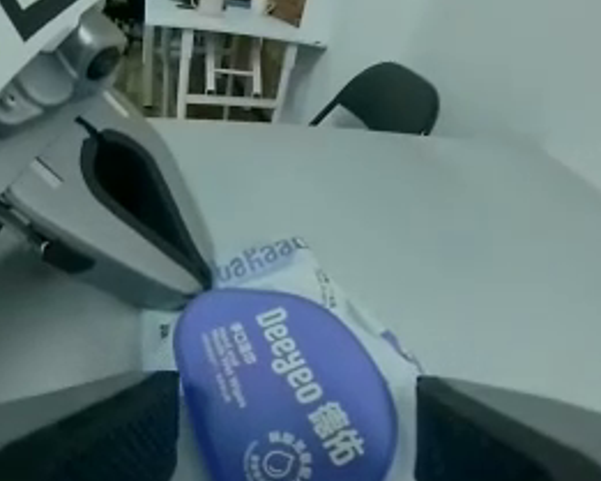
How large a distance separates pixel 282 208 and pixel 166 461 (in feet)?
0.690

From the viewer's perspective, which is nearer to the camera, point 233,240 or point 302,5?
point 233,240

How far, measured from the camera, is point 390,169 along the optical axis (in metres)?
0.376

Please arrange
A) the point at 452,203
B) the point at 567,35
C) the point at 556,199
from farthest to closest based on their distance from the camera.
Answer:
the point at 567,35 → the point at 556,199 → the point at 452,203

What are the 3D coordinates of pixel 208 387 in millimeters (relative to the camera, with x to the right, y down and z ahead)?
(-35, 58, 129)

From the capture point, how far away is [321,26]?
1.084 metres

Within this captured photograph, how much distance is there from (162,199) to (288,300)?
3.15 inches

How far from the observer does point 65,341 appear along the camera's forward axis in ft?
0.496

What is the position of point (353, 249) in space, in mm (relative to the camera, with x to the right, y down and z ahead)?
(39, 7, 257)

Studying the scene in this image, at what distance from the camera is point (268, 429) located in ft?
0.393

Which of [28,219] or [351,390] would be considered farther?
[351,390]

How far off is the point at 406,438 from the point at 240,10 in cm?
160.8

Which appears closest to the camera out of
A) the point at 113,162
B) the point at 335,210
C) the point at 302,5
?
the point at 113,162

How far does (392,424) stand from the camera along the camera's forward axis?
0.127 meters

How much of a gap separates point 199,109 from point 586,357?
7.542 feet

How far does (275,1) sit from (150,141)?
225.1cm

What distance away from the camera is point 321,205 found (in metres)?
0.290

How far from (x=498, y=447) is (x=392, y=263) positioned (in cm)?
20.4

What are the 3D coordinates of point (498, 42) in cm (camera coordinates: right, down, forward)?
(48.7, -47.3, 69.8)

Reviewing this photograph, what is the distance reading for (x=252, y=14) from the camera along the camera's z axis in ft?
4.095

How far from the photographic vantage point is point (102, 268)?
13.1 cm

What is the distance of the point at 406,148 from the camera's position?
1.441 ft

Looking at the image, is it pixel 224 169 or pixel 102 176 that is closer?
pixel 102 176
